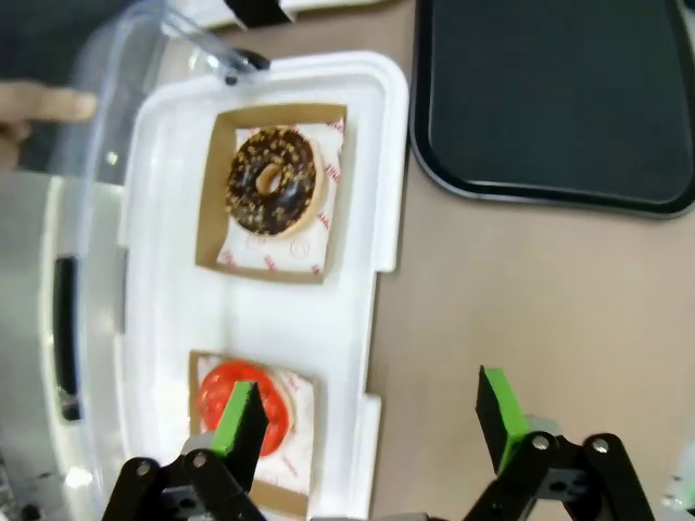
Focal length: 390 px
<question>Quick one: depth of the surface at (128,408)? Round it.</question>
<answer>40 centimetres</answer>
<question>Depth to the surface at (408,267), please. Round it.</question>
<answer>31 centimetres</answer>
<question>Estimate how far from the lens the surface at (517,203) is. Round it.</question>
<answer>29 centimetres</answer>
<question>Which is the more faraway one, the surface at (130,500) or the surface at (443,116)?</question>
<answer>the surface at (443,116)</answer>
<question>Quick check: how far is the surface at (128,408) from the surface at (301,77)? Round it.</question>
<answer>41 centimetres</answer>
<question>Is the camera more than 49 centimetres away from the surface at (301,77)?</question>
<answer>no</answer>
